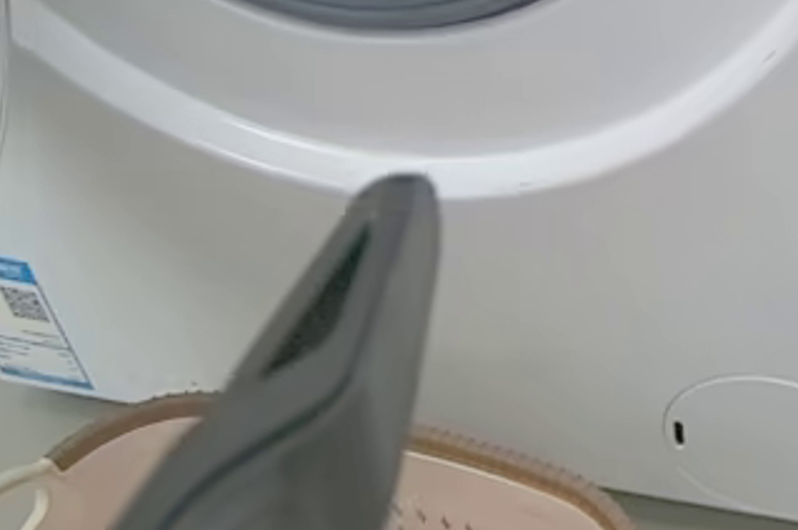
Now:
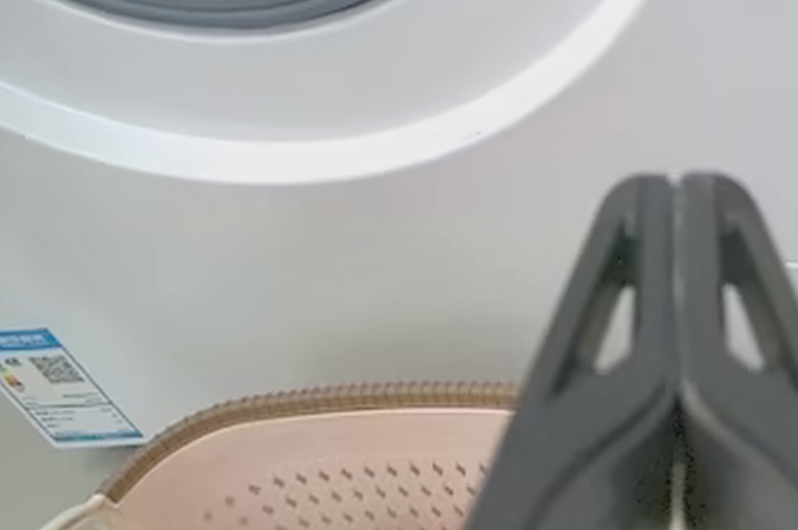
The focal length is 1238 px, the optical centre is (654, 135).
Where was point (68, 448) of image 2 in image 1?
[13, 383]
